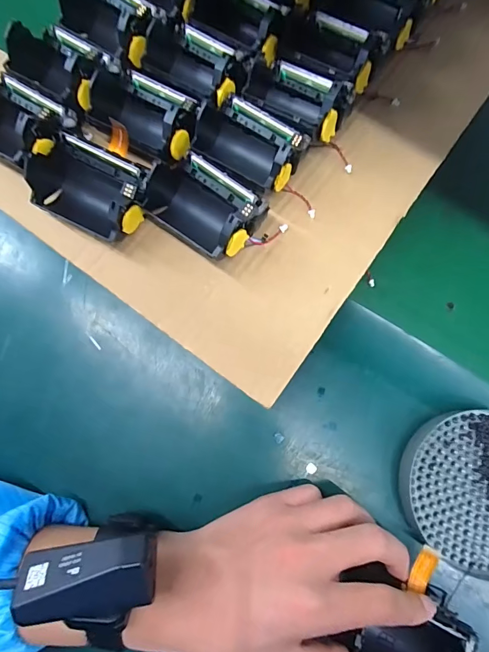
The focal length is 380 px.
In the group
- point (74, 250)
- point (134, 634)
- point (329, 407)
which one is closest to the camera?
point (134, 634)

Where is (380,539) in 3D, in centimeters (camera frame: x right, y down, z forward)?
(8.4, 13.1, 23.6)

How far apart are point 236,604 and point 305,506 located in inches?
2.79

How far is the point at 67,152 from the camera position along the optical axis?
258 mm

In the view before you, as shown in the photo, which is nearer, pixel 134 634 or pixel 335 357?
pixel 134 634

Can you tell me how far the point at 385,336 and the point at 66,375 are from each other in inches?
10.26

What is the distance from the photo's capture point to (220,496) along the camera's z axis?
291 millimetres

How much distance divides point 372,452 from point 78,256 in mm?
264

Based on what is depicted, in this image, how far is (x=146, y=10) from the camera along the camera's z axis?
0.272 meters

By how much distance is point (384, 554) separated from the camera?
234 millimetres

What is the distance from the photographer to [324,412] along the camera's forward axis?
0.303m

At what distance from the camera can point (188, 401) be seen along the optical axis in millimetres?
304

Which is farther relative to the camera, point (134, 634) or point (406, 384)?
point (406, 384)

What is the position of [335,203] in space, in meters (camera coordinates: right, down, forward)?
(0.068, -0.092, 0.287)

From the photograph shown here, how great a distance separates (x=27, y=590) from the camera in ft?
0.643

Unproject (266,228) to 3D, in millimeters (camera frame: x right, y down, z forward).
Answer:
(16, -71, 279)

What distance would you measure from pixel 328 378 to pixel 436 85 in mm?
258

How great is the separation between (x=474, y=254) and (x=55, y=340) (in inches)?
14.80

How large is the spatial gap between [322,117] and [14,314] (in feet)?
0.932

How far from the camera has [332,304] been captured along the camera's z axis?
0.272 metres

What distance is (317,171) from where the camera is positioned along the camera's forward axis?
0.955ft

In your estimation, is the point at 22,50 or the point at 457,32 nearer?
the point at 22,50

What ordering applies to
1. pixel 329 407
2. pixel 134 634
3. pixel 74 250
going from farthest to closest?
pixel 329 407 > pixel 74 250 > pixel 134 634
